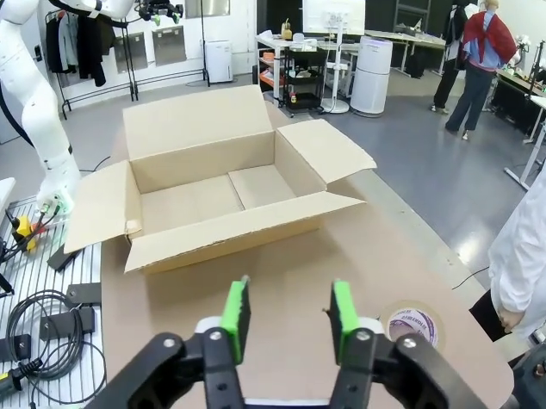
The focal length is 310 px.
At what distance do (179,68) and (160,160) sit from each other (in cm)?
349.7

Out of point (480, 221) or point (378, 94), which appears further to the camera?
point (378, 94)

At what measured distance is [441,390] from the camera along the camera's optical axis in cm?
6.7

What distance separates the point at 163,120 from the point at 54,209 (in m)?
0.484

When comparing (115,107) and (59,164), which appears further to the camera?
(115,107)

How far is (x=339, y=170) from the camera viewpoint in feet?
1.840

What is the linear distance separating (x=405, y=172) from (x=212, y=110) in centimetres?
185.8

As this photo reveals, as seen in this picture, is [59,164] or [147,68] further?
[147,68]

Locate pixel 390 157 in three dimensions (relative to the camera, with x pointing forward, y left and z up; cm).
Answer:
(235.1, -93.3, 37.9)

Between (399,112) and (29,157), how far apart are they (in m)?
3.702

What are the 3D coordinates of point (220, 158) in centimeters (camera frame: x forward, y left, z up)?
(73.3, 12.6, 10.9)

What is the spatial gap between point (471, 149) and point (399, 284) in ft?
8.421

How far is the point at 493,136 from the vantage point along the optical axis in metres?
2.676

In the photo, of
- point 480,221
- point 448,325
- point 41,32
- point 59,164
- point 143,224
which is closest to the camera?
point 448,325

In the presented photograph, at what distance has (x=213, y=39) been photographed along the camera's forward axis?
352.0cm

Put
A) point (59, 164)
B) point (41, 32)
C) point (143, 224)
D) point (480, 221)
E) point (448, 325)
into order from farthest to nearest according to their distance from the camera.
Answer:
point (41, 32) → point (480, 221) → point (59, 164) → point (143, 224) → point (448, 325)

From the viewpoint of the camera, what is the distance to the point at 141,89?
11.808ft

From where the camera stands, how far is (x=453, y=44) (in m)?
2.674

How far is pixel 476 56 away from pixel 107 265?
3.003 metres

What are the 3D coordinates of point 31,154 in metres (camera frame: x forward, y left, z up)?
(2.350, 2.318, 0.503)

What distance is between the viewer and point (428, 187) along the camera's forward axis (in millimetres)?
2043

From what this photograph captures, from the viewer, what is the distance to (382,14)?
3.379 metres

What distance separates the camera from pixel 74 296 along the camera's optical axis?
628 millimetres
